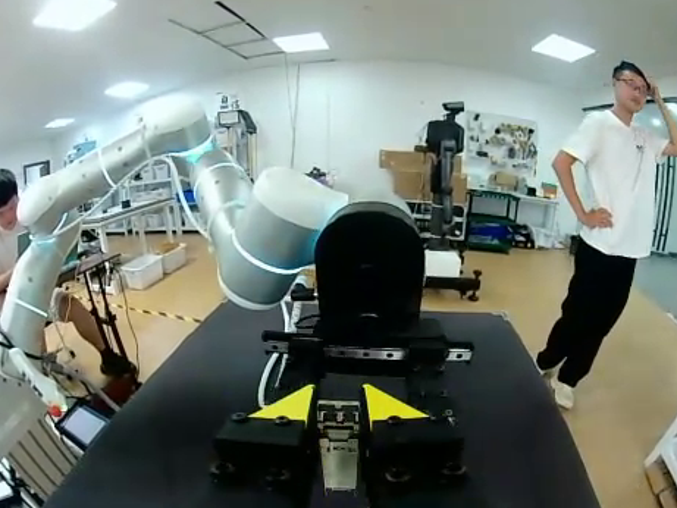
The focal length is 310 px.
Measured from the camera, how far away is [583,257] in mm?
958

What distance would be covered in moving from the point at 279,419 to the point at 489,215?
408.7 cm

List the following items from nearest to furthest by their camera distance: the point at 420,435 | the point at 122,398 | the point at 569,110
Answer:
the point at 420,435 → the point at 122,398 → the point at 569,110

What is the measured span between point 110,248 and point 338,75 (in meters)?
3.99

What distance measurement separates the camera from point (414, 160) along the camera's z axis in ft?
11.34

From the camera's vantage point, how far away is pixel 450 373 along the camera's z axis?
0.46m

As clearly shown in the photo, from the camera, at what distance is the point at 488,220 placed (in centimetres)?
344.6

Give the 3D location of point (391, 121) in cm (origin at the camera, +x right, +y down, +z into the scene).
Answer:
(65.2, -169.8, 364.9)

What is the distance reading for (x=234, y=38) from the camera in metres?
2.80

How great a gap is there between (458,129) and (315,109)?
2.27m

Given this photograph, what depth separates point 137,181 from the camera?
124.83 inches

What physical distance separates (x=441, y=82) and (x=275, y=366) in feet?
13.28

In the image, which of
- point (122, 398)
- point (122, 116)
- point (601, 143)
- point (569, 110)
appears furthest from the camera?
point (122, 116)

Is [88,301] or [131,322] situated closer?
[131,322]

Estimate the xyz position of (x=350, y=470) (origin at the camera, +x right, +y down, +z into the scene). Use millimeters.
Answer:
(4, 80, 94)

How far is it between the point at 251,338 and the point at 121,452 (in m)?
0.34

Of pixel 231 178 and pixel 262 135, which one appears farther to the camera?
pixel 262 135

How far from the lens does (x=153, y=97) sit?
3974 millimetres

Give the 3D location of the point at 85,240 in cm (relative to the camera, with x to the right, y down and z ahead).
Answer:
(-343.5, -26.5, 318.4)

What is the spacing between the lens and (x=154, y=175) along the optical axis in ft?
13.78

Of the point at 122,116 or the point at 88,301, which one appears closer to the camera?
the point at 88,301

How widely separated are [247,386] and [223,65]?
176.82 inches

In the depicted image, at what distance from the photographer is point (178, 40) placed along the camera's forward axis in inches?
100.12
